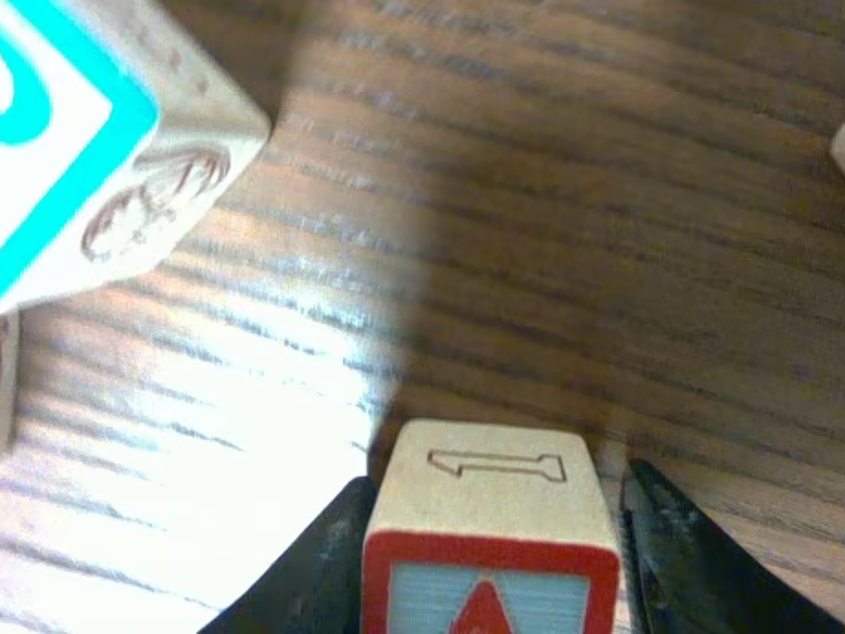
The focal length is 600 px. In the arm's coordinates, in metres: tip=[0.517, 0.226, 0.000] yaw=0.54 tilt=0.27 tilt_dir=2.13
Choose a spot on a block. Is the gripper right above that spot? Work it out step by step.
Block: pixel (492, 554)
Where the gripper would land: (482, 519)
Offset right in the image ≈ 0.002 m
Offset up in the image ≈ 0.009 m (as if seen from straight overhead; perspective puts the point's pixel below the landing spot)
Image right, in the arm's axes = (cos(yaw), sin(yaw)) = (cos(0.54), sin(0.54)) = (0.858, 0.514)
Image up, in the arm's axes = (-sin(yaw), cos(yaw)) = (-0.514, 0.858)
Move = offset right * image right + offset up * image up = 0.002 * (0.858, 0.514) + 0.009 * (-0.514, 0.858) = (-0.003, 0.009) m
Target = tip + move = (0.517, 0.226) + (-0.003, 0.009) = (0.514, 0.235) m
Distance to move = sqrt((-0.003)^2 + 0.009^2) = 0.009 m
Lined up (within 0.02 m)? 0.009 < 0.02, so yes
